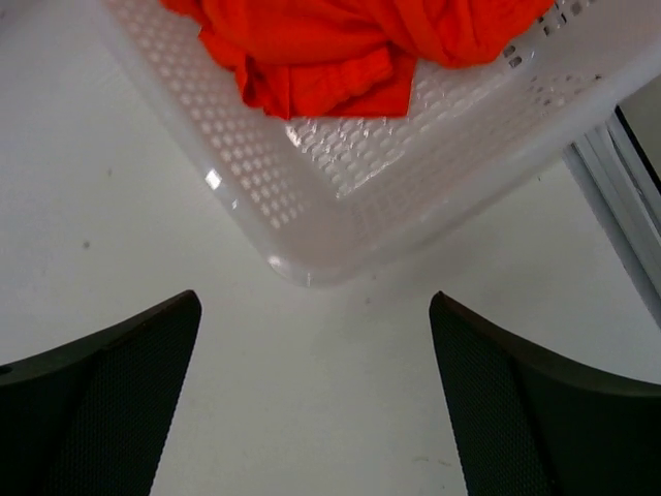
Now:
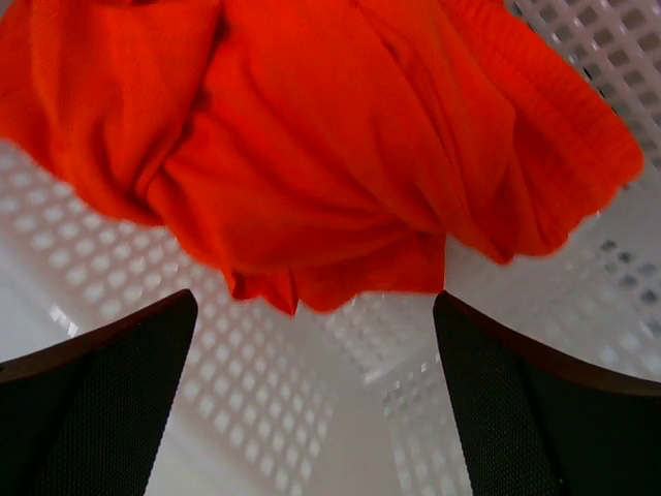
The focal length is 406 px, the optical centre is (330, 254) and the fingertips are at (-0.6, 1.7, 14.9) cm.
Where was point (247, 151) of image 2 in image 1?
out of view
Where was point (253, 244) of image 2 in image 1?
[266, 25]
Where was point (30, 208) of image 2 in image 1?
out of view
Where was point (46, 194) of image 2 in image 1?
out of view
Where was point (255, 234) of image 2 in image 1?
[271, 16]
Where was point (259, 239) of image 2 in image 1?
[273, 21]
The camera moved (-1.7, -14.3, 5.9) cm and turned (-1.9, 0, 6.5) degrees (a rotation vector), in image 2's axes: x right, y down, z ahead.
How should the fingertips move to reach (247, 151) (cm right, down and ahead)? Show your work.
In image 1: out of view, so can't triangulate
Estimated depth ≈ 18.1 cm
Right of the camera = (x - centre x) · depth / focal length = (247 - 330) · 18.1 / 406 = -3.7 cm
Down from the camera = (y - centre y) · depth / focal length = (151 - 254) · 18.1 / 406 = -4.6 cm
Offset = (right, down, depth) - fingertips = (-3.7, -4.6, 18.1) - (-0.6, 1.7, 14.9) = (-3.1, -6.3, 3.2) cm
Between the fingers? no
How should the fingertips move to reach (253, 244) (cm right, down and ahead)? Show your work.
In image 1: (266, 25)
Lens distortion: small
Corrected for the turn = (266, 25) rotated by (1.9, 0, -6.5) degrees = (238, 16)
Parallax in y = 16 - 244 = -228 px
Pixels from centre = 16 - 254 = -238 px
Depth = (focal length · move down - pixels from centre · move ahead) / parallax = (406 · (-14.3) - (-238) · 5.9) / (-228) = (-5805.8 - (-1404.2)) / (-228) = -4401.6 / (-228) = 19.3 cm
Right of the camera = (x - centre x) · depth / focal length = (253 - 330) · 19.3 / 406 = -3.7 cm
Down from the camera = (y - centre y) · depth / focal length = (244 - 254) · 19.3 / 406 = -0.5 cm
Offset = (right, down, depth) - fingertips = (-3.7, -0.5, 19.3) - (-0.6, 1.7, 14.9) = (-3.1, -2.2, 4.4) cm
Between the fingers? no
